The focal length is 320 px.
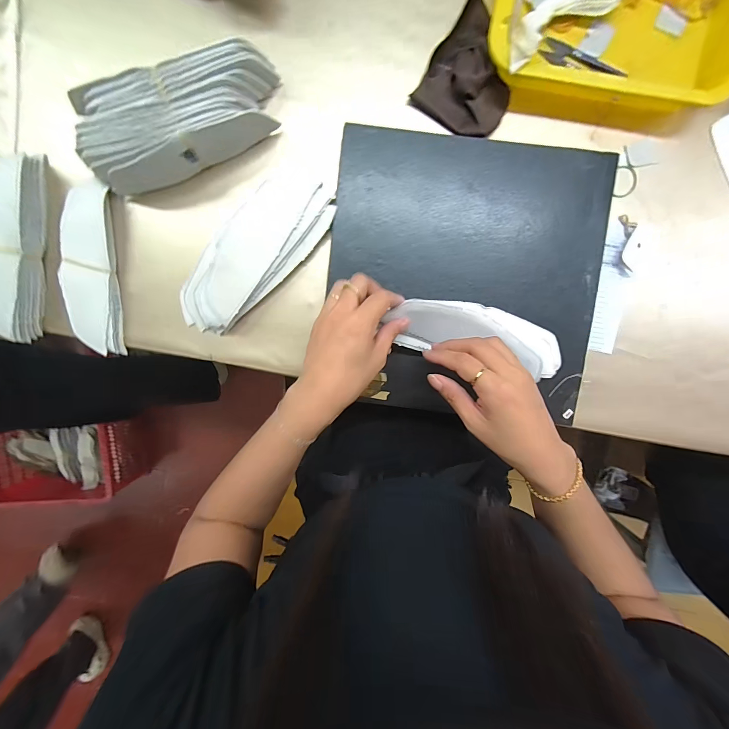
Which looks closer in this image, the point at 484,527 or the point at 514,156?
the point at 484,527

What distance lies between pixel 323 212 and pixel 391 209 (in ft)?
0.254

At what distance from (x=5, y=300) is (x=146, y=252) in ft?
0.505

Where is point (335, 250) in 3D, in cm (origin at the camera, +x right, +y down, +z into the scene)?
(-3.4, -13.1, 36.3)

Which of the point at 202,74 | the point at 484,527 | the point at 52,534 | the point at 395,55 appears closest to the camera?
the point at 484,527

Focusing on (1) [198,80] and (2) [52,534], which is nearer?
(1) [198,80]

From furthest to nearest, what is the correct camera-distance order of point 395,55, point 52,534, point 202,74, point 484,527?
point 52,534
point 395,55
point 202,74
point 484,527

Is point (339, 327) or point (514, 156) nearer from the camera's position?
point (339, 327)

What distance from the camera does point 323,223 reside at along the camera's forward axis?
363 mm

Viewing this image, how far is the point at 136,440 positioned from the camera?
3.583ft

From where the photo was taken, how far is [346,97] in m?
0.360

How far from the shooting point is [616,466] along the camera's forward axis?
0.938 meters

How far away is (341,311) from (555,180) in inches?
11.36

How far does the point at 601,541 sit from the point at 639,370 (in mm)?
224

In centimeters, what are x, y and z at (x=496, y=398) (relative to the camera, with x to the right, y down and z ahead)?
(10.8, 2.8, 26.0)

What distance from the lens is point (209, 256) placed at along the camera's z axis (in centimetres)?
36.2

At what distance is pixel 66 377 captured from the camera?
744 mm

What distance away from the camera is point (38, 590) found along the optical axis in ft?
3.378

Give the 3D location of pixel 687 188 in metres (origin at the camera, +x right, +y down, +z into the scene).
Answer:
(0.363, -0.198, 0.355)

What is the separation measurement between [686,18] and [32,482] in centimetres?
192.9

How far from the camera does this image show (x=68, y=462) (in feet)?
3.455

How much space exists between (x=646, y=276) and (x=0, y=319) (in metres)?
0.748

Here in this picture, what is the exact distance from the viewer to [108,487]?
1.017m
